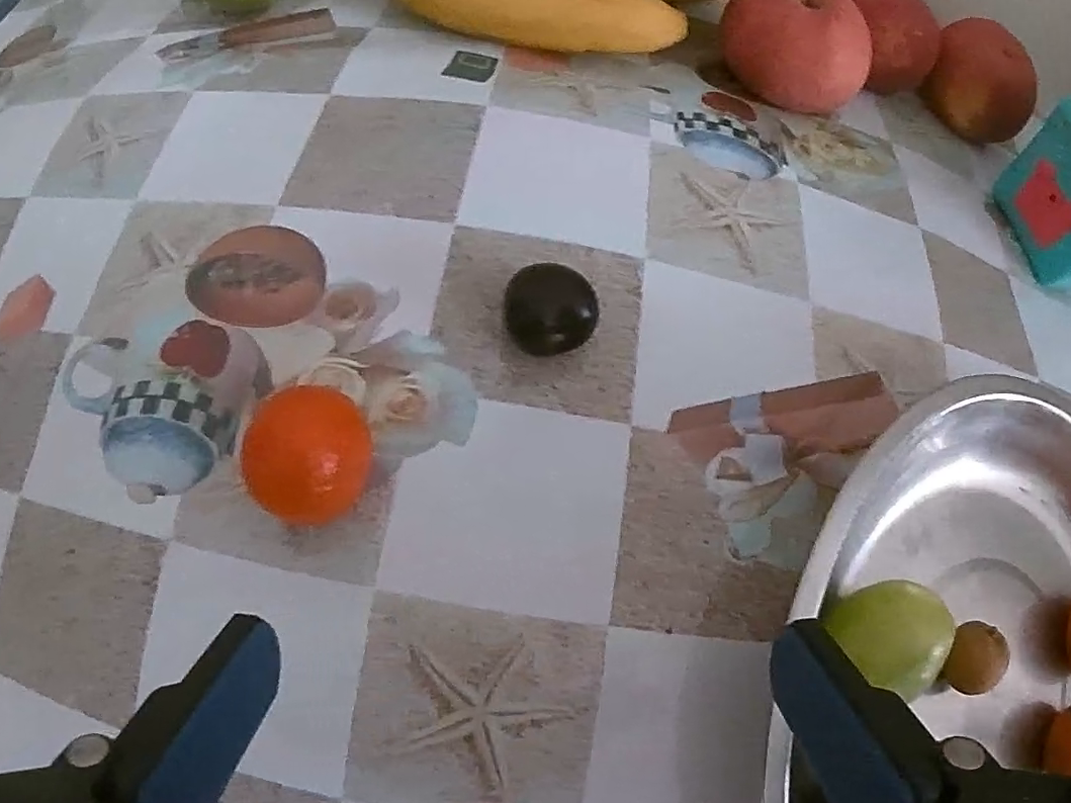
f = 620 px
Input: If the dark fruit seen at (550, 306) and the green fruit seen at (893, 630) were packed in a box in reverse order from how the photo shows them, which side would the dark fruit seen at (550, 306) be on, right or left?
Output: right
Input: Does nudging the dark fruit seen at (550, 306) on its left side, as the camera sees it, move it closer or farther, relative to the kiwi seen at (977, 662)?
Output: closer
